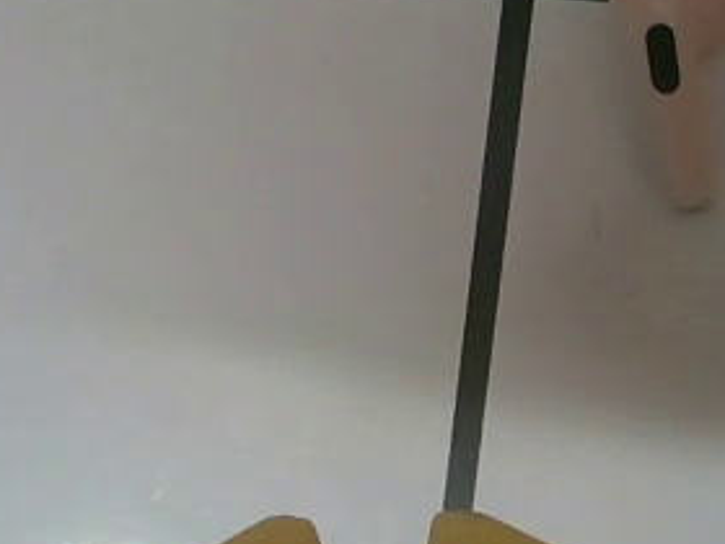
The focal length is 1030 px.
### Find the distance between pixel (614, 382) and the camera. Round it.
5 in

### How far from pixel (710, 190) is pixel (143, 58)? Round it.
3 in

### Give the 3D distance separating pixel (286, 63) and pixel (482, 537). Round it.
3 in

